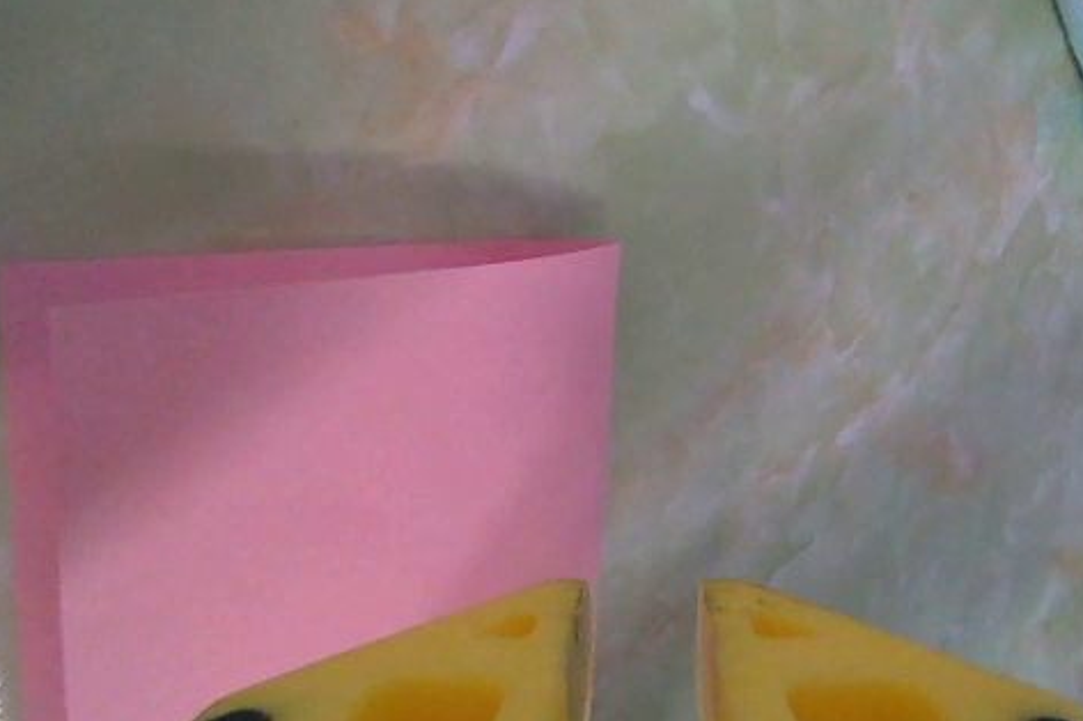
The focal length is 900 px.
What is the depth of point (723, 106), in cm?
19.7
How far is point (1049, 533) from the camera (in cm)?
37.5
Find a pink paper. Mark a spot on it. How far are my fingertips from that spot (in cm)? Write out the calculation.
Where the fingertips would meet: at (643, 566), depth ≈ 9.5 cm
Pink paper: at (278, 462), depth ≈ 13.3 cm
Ahead = object depth − fingertip depth = 13.3 − 9.5 = 3.8 cm
Right of the fingertips ≈ -5.4 cm
Down from the fingertips ≈ -0.3 cm
Total distance = √(ahead² + right² + down²) = √(3.8² + (-5.4)² + (-0.3)²) = 6.6 cm
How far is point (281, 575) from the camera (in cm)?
13.6
